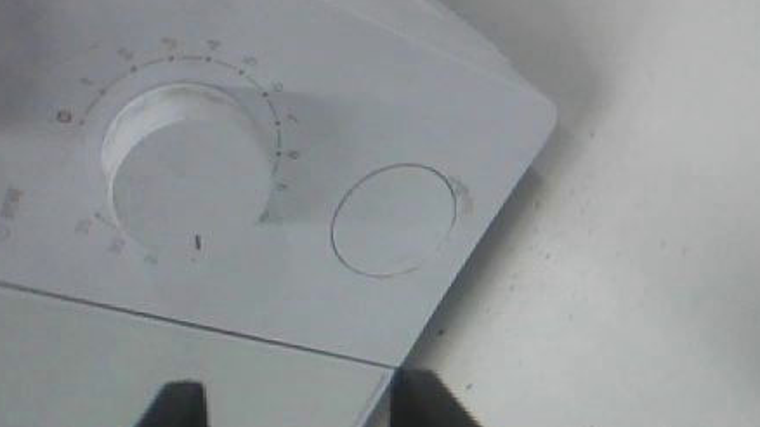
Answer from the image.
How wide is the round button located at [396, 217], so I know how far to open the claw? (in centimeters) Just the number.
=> 3.4
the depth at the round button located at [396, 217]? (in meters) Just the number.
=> 0.228
